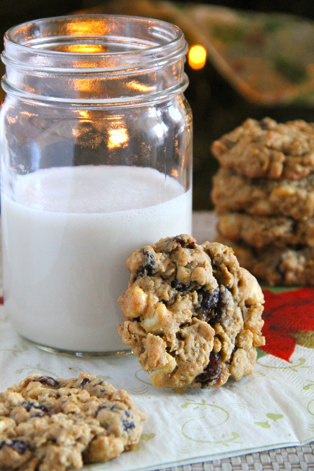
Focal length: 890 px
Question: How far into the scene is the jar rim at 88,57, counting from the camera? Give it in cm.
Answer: approx. 37.5 cm

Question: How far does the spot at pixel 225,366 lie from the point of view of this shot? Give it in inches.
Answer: approx. 15.0 in

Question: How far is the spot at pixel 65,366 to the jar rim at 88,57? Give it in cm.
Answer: approx. 13.7 cm

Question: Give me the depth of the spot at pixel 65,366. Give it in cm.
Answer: approx. 40.2 cm

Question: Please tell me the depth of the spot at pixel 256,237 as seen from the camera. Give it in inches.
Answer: approx. 18.8 in

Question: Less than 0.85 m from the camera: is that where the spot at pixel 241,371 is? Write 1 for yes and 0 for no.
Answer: 1

